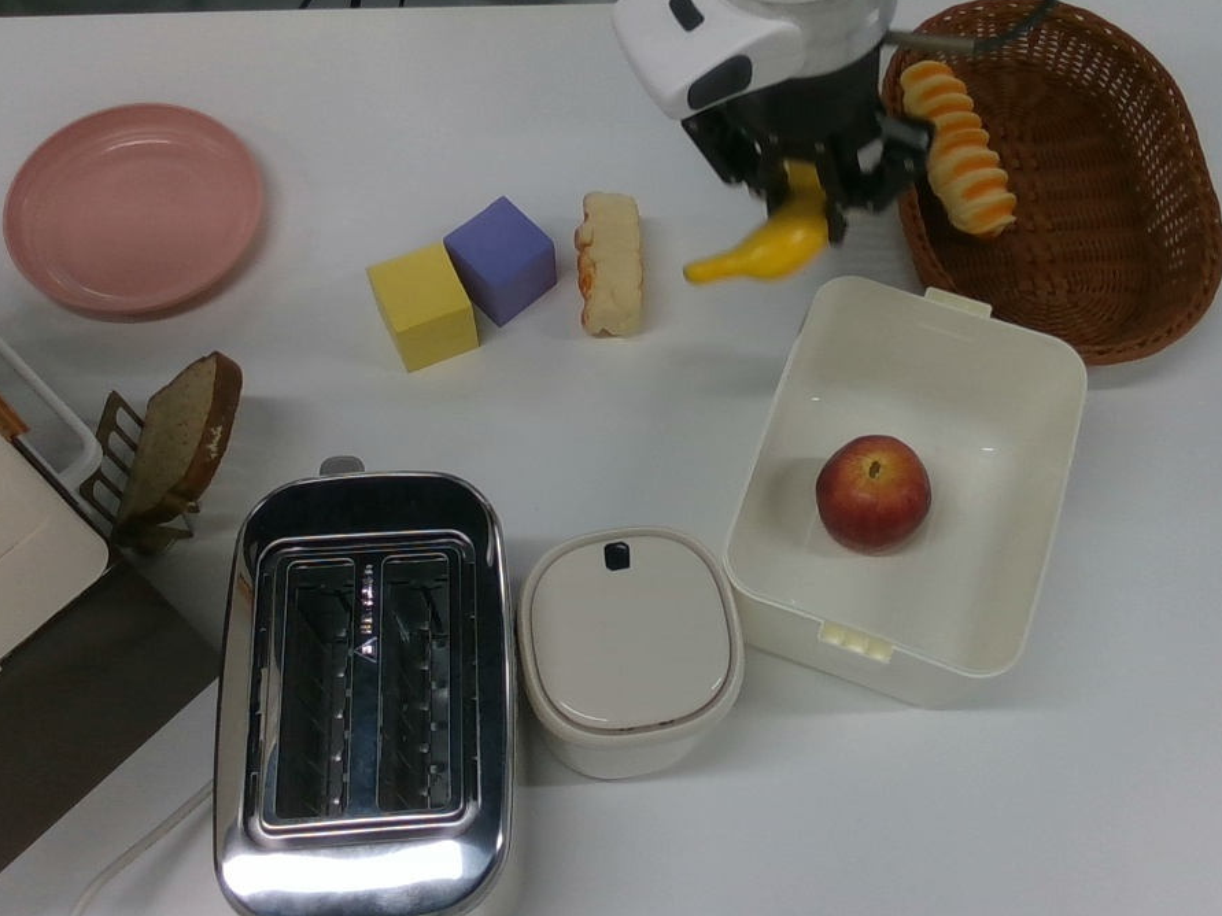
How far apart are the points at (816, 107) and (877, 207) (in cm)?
10.9
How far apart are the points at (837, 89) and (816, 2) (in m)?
0.07
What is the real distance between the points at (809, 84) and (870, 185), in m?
0.12
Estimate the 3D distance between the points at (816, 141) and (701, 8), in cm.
12.2
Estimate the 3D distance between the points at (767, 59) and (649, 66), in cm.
5.3
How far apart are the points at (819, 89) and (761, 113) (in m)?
0.04
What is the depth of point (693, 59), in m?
0.54
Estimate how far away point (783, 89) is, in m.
0.58
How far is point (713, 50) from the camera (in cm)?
53.8
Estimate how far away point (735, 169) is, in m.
0.70
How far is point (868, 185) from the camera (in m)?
0.69
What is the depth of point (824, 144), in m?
0.64
